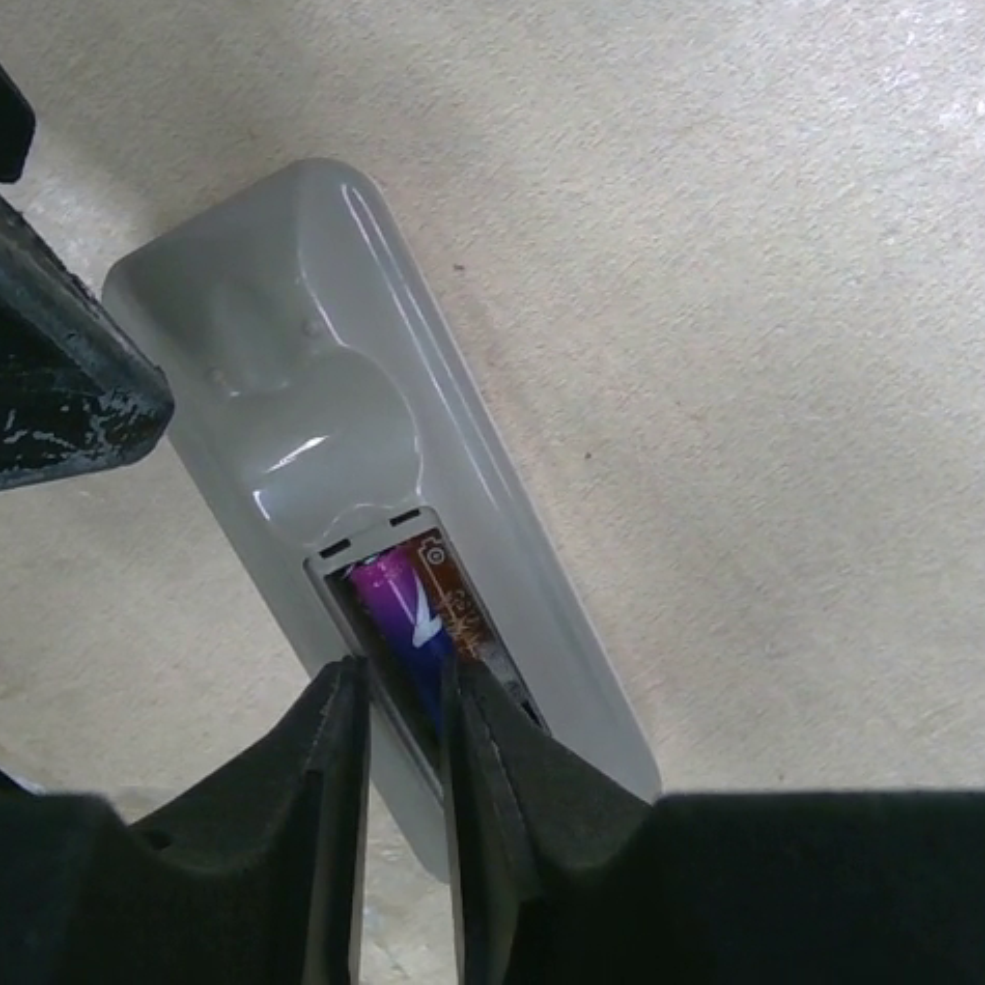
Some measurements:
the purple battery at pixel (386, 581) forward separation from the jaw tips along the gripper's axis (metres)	0.01
